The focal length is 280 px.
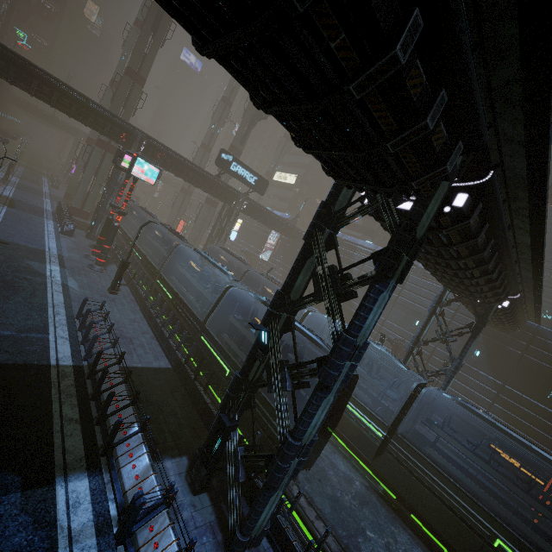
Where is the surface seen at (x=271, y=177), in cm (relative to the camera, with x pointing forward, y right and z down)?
(6250, -107, -2236)

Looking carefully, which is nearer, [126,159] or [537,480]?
[537,480]

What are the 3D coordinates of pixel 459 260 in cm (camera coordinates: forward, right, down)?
(941, 625, -51)

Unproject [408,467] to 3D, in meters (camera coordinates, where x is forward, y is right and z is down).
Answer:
(13.16, 6.31, 9.11)

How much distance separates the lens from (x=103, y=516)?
270 inches

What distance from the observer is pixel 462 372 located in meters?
27.0

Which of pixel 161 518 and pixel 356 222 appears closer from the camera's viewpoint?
pixel 161 518

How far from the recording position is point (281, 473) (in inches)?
274

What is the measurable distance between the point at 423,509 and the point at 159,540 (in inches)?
475

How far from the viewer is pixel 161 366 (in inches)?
544

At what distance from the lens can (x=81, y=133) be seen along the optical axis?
68.4m

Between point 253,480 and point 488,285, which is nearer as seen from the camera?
point 253,480

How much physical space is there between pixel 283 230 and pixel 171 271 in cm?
2468

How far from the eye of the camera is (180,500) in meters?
8.07

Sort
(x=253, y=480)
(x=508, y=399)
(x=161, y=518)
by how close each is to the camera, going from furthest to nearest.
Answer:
1. (x=508, y=399)
2. (x=253, y=480)
3. (x=161, y=518)

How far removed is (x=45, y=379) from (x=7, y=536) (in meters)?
5.19

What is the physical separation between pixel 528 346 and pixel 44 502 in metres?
32.8

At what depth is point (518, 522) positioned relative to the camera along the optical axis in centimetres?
1055

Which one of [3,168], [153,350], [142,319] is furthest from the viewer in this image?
[3,168]

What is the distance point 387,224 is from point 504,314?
16.9m

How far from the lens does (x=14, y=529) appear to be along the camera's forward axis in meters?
5.90

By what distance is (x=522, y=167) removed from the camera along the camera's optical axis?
21.4ft

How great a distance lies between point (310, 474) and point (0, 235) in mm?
25261
